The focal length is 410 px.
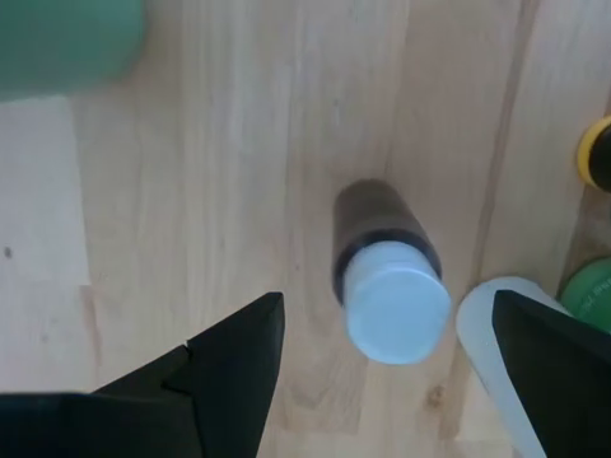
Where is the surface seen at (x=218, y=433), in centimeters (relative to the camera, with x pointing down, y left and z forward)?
(3.4, 1.4, 6.9)

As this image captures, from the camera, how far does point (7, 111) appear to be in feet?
0.616

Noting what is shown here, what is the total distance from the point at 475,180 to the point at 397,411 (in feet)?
0.440

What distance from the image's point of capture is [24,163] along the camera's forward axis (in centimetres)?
19.4

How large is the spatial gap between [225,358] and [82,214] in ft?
0.521

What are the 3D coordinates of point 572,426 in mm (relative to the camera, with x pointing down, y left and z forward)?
(36, -49, 70)

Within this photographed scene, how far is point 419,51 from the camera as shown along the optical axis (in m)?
0.171

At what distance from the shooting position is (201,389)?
64 mm

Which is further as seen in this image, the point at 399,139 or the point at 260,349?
the point at 399,139

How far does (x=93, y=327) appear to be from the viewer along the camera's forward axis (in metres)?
0.217

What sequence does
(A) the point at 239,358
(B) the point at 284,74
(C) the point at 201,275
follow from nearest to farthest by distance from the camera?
(A) the point at 239,358, (B) the point at 284,74, (C) the point at 201,275

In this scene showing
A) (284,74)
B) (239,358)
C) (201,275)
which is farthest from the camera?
(201,275)

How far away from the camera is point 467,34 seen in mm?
168

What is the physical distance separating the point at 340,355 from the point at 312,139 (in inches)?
4.42

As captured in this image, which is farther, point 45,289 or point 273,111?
point 45,289

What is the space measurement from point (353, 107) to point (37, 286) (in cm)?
17.4

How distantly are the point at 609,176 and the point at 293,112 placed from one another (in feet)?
0.445

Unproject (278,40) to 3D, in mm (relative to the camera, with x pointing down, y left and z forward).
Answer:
(-78, 11, 173)

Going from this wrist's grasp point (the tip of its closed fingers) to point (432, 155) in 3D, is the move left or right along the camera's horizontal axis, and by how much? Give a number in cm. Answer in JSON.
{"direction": "right", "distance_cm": 3.7}

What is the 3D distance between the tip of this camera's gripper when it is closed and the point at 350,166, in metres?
0.093

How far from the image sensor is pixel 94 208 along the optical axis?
19.9 centimetres

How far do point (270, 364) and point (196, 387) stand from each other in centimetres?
3.5

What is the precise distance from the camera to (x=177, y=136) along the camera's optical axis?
187 millimetres

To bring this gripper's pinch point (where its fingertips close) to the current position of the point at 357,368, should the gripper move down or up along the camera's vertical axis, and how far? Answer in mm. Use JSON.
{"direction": "down", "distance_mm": 54}

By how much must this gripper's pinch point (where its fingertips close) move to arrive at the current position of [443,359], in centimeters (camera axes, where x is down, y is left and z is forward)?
(5.0, -5.3, 10.6)

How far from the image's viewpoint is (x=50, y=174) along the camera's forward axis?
195 mm
